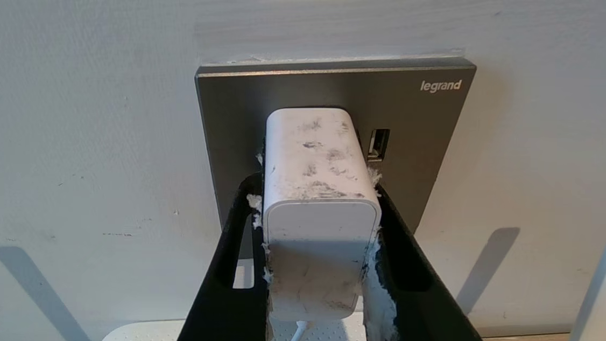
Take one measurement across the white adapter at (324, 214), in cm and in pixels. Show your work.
Physical size ~ 2.9 cm
Opposite edges: (263, 214), (380, 214)
Size in the image = 380 - 263 = 117 px
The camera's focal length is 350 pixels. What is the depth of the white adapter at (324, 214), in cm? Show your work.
Depth = focal length * physical size / size in the image = 350 * 2.9 / 117 = 8.7 cm
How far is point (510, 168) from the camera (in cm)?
13.6
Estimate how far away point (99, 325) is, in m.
0.207
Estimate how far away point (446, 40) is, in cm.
10.3
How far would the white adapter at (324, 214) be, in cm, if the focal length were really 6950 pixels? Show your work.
Depth = focal length * physical size / size in the image = 6950 * 2.9 / 117 = 172.3 cm
